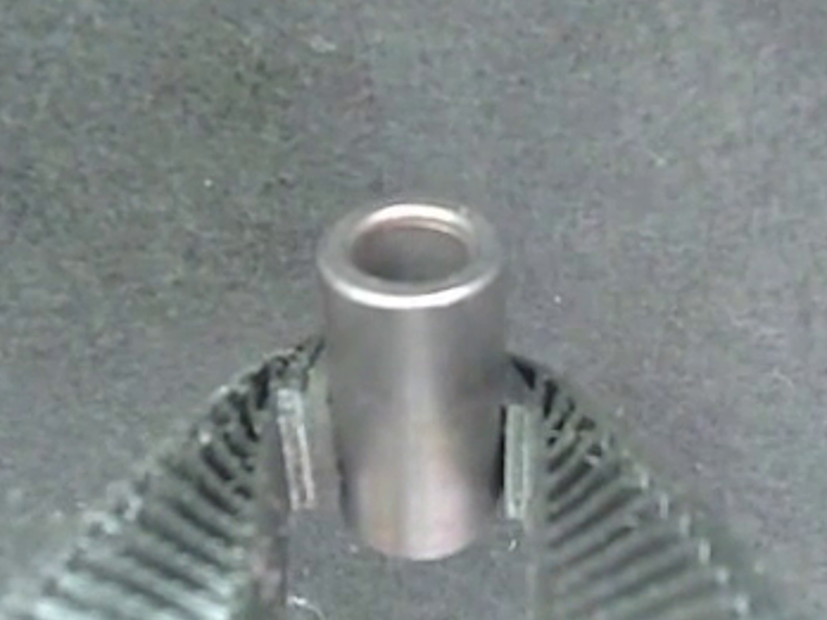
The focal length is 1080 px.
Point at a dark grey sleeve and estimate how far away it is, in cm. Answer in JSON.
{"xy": [407, 333], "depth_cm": 10.4}
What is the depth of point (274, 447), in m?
0.108
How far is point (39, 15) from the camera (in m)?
0.143
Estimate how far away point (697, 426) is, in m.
0.156
